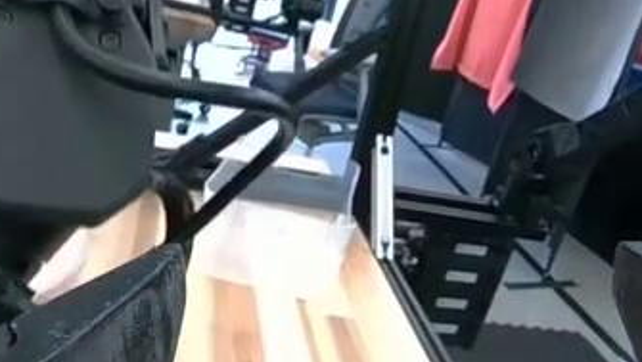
I'm trying to figure out if the surface at (366, 100) or the surface at (244, 351) is closer to the camera. Which?
(1) the surface at (366, 100) (2) the surface at (244, 351)
2

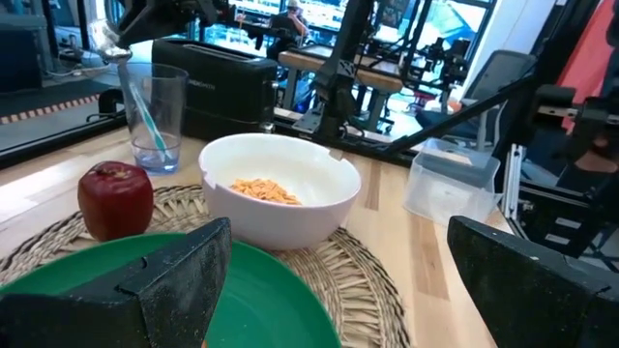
I'm trying to figure out if the surface at (376, 216) or the surface at (66, 227) is closer to the camera. Which?
(1) the surface at (376, 216) (2) the surface at (66, 227)
2

